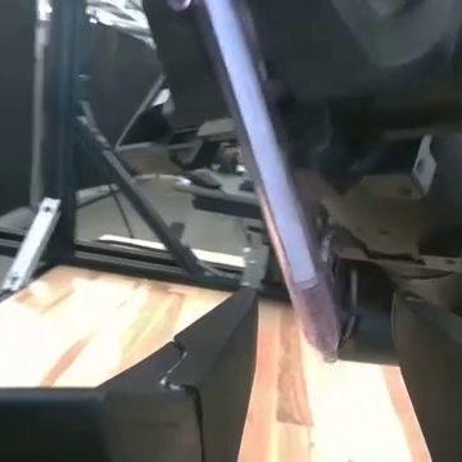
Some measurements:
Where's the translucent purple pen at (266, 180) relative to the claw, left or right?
Left

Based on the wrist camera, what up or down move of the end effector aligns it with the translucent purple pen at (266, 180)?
1.4 inches up

